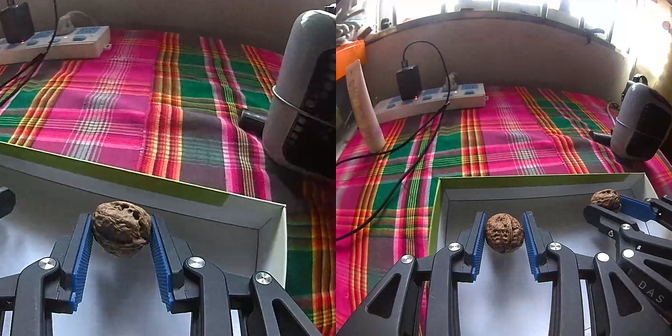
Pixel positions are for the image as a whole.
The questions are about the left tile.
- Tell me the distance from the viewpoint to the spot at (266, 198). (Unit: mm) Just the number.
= 165
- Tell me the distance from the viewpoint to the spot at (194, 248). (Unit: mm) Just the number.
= 135
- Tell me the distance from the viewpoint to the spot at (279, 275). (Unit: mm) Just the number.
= 100
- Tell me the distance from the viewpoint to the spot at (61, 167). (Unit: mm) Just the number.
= 133
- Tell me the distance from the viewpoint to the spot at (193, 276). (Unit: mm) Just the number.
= 77
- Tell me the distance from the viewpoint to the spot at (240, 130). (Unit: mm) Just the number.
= 201
